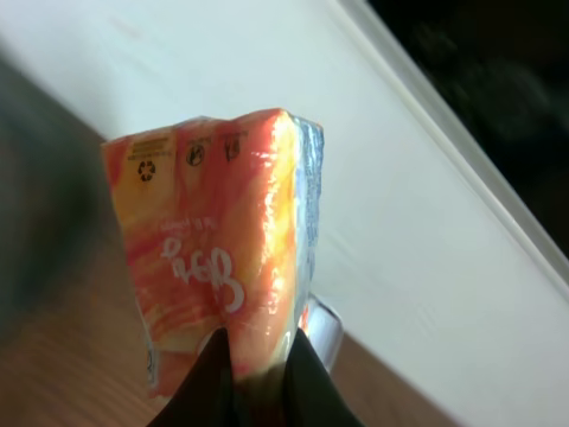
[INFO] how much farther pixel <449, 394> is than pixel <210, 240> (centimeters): 79.0
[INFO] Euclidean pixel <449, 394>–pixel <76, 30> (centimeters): 97.4
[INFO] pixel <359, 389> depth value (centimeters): 73.1
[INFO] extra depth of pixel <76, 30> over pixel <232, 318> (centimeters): 37.0
